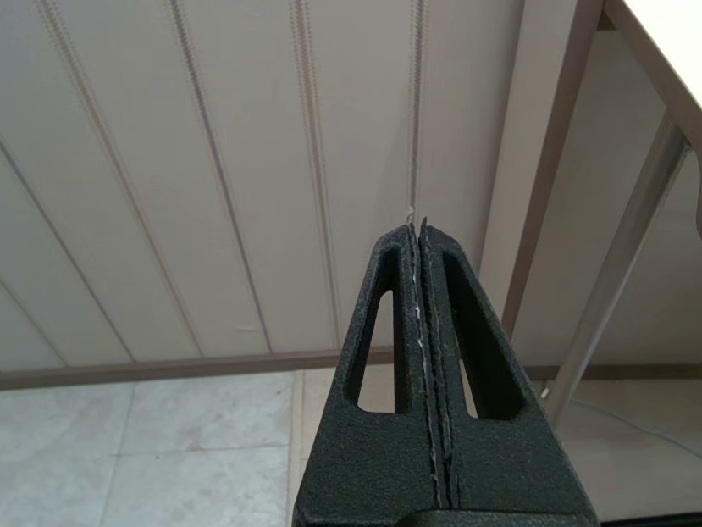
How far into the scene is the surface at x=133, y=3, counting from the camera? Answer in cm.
Roughly 55.8 centimetres.
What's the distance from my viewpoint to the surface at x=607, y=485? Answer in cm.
Roughly 88.5 centimetres.
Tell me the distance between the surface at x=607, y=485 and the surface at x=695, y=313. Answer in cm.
Roughly 31.7 centimetres.
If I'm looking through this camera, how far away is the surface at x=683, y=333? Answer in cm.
Roughly 92.2 centimetres.
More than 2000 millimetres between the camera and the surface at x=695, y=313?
No.
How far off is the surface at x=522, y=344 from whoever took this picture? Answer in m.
Roughly 0.973 metres.
